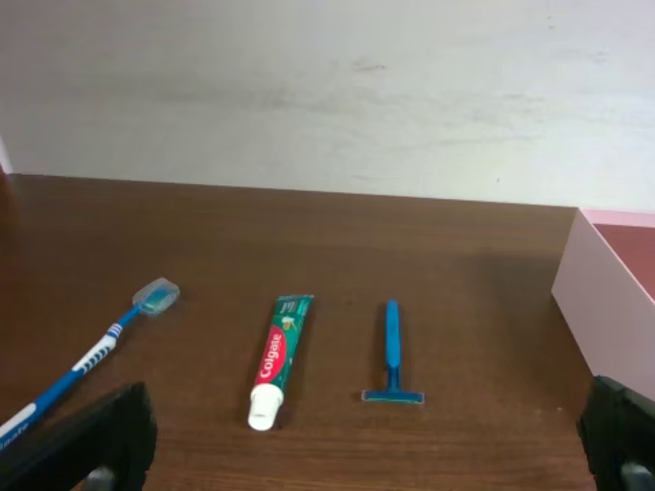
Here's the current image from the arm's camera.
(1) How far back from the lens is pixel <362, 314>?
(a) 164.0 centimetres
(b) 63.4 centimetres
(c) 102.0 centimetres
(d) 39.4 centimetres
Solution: d
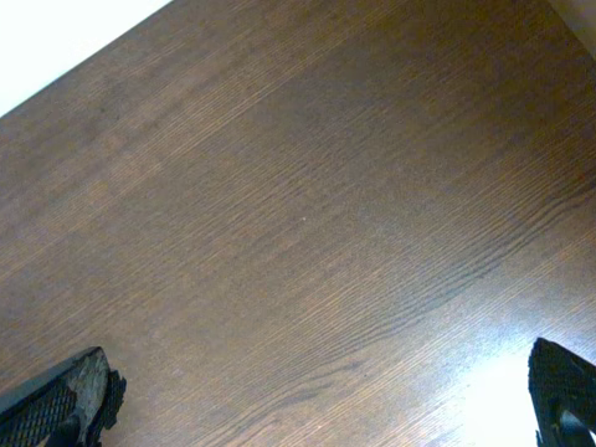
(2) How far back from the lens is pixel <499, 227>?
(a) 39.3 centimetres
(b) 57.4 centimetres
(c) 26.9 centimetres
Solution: a
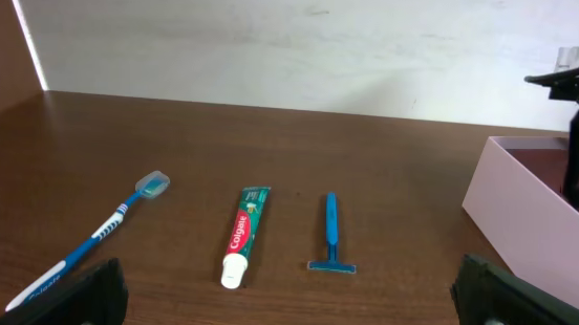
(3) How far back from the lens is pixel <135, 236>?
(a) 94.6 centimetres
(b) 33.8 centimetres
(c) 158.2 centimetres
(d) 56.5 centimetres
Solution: b
